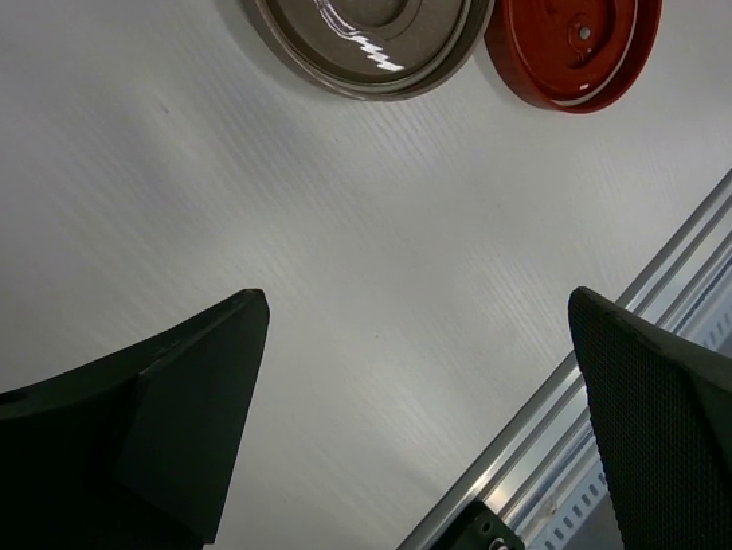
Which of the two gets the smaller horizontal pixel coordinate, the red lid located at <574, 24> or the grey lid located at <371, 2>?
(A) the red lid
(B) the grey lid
(B) the grey lid
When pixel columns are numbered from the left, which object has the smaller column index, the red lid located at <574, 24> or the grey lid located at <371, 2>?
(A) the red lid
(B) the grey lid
(B) the grey lid
